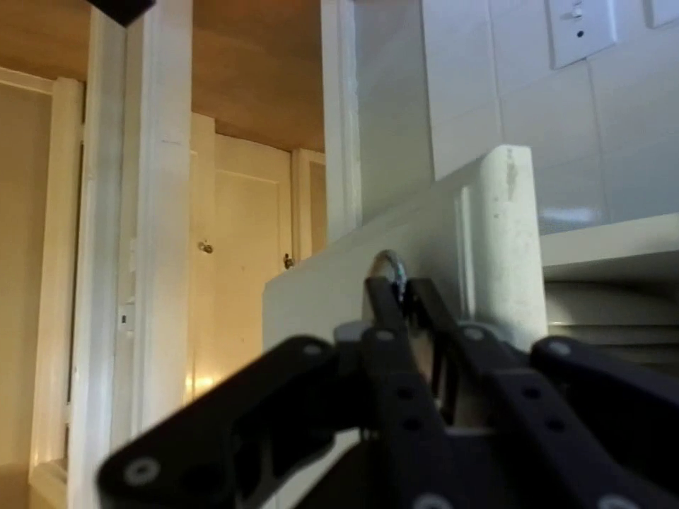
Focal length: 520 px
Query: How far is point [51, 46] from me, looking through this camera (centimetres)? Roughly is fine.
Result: 241
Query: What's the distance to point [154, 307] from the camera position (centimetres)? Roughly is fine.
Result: 152
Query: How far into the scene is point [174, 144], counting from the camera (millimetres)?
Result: 1651
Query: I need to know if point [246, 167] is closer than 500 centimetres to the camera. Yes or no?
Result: yes
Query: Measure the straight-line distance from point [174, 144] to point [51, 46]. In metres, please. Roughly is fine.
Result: 1.30
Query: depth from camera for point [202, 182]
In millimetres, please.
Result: 3129
